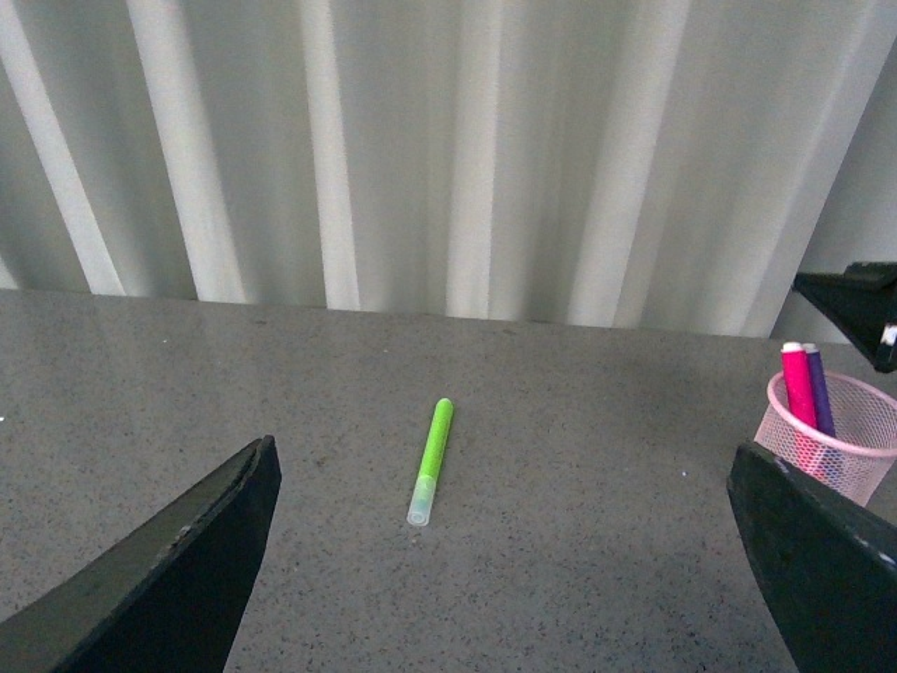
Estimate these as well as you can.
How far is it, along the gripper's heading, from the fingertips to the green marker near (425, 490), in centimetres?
23.1 cm
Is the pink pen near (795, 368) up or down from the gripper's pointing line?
Down
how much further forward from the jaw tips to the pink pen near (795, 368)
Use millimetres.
254 mm
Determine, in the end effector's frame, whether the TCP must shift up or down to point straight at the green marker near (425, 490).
Down
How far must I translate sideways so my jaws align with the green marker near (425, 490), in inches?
1.0 in left
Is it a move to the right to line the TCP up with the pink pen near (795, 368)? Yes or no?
Yes
